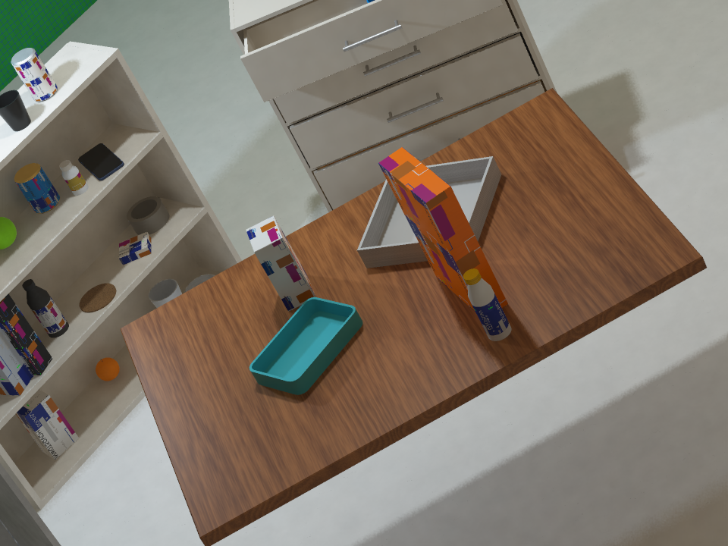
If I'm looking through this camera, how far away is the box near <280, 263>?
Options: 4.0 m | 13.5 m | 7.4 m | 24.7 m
4.0 m
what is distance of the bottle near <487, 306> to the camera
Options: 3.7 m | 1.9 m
3.7 m
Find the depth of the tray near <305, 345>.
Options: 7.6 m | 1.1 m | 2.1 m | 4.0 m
4.0 m
